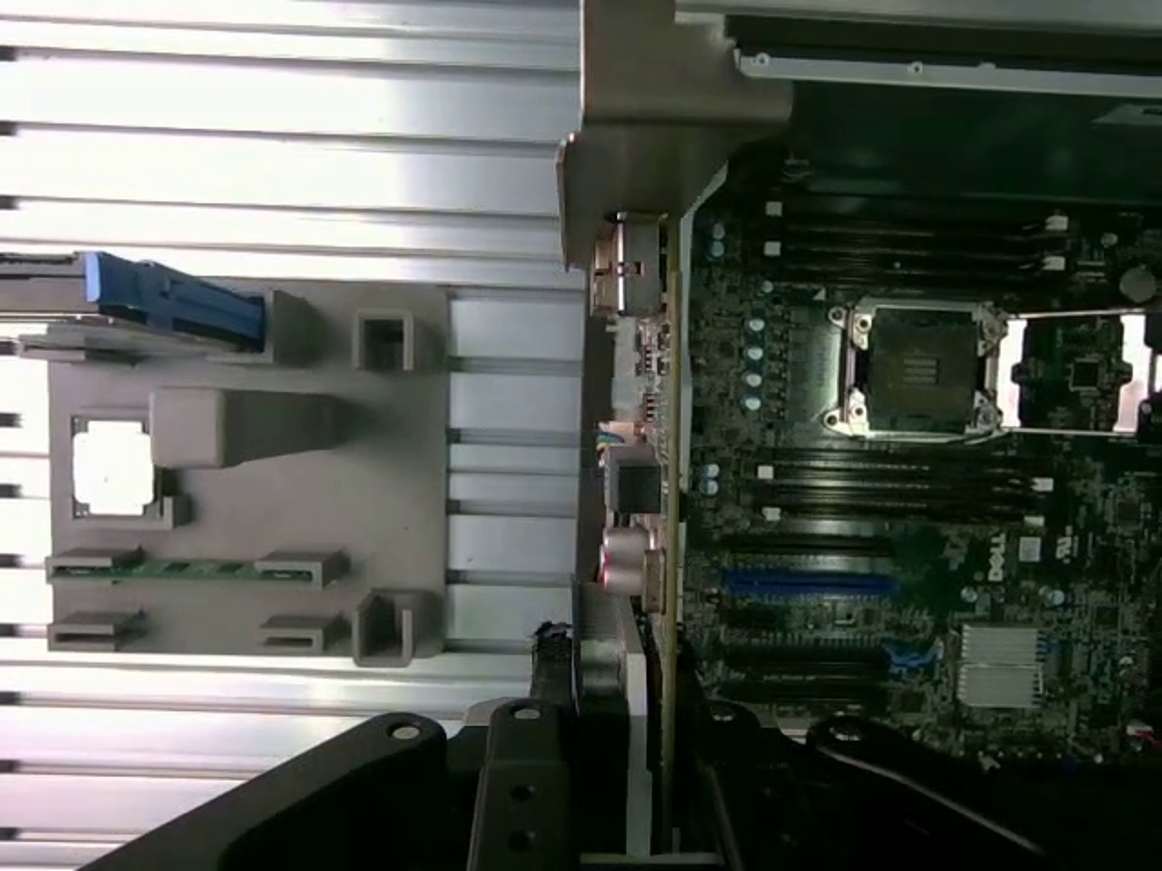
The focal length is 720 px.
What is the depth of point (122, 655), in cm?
40.6
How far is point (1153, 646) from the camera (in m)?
0.39
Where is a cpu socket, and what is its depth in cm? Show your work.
Position in the image: (917, 362)
Endpoints: (840, 366), (996, 374)
Size in the image = √((996 − 840)² + (374 − 366)²) = 156 px
Physical size ≈ 8.3 cm
Depth = focal length × physical size ÷ size in the image = 720 × 8.3 ÷ 156 = 38.3 cm
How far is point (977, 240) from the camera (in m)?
0.38
